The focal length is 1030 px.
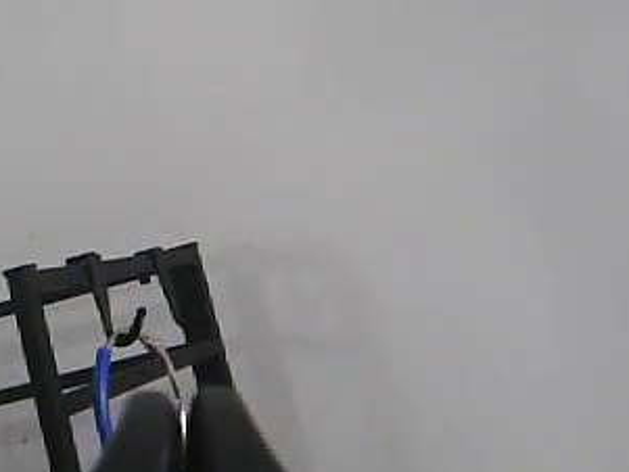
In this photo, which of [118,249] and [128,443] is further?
[118,249]

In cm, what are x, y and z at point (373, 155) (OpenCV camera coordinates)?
(3.9, -5.4, 70.1)

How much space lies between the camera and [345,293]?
0.710m

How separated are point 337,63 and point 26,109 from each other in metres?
0.239

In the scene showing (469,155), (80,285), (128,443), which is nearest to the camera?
(128,443)

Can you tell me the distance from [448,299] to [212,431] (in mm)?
599

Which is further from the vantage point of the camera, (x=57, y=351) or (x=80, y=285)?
(x=57, y=351)

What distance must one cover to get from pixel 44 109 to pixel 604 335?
417 millimetres

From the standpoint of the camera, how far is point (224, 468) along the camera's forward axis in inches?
3.80

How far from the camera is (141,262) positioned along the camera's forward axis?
0.601m

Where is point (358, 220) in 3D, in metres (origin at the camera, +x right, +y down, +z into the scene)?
(0.029, -0.011, 0.706)

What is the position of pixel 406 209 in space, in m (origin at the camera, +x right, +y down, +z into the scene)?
(0.061, -0.018, 0.698)

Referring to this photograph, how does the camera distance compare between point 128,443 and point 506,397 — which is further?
point 506,397

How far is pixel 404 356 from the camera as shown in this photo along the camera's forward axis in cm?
70.3

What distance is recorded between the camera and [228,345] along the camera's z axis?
2.396 ft

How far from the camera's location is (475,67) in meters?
0.683

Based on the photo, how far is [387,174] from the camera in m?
0.700

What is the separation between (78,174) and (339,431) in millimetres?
262

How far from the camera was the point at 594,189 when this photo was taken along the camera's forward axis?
670 mm

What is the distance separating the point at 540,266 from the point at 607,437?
11.2cm

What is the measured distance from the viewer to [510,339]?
2.252 ft

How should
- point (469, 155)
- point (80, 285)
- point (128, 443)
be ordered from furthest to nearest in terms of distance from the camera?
point (469, 155)
point (80, 285)
point (128, 443)

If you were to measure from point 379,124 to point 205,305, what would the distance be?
0.168m
